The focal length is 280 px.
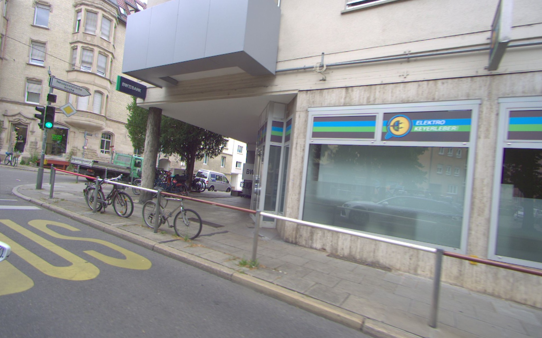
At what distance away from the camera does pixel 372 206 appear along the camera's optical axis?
18.9 feet

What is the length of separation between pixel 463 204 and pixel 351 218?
6.51 feet

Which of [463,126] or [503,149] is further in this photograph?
[463,126]

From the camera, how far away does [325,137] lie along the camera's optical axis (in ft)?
20.5

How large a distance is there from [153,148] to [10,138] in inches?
930

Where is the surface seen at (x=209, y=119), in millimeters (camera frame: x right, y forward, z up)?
(-2439, 10861, 2153)

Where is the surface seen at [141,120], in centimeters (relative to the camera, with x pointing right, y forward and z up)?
(-645, 1370, 267)

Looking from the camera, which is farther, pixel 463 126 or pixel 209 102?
pixel 209 102

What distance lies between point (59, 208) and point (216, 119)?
5707 millimetres

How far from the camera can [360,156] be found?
632 centimetres

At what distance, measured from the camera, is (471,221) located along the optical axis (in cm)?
480

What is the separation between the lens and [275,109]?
7610 mm

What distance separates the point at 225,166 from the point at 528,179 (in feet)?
140

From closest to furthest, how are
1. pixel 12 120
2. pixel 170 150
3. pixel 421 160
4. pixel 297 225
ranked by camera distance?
1. pixel 421 160
2. pixel 297 225
3. pixel 170 150
4. pixel 12 120

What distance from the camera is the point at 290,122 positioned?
717cm

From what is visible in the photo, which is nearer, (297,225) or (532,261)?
(532,261)

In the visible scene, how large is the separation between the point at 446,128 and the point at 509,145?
0.95m

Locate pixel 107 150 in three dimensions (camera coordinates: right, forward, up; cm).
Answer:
(-1800, 3038, 273)

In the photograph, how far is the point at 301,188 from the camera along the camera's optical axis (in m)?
6.49

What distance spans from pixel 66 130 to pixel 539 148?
36.2 metres

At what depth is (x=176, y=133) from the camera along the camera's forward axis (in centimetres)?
1392

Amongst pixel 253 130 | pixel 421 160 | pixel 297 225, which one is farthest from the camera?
pixel 253 130

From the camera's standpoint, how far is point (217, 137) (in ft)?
53.4
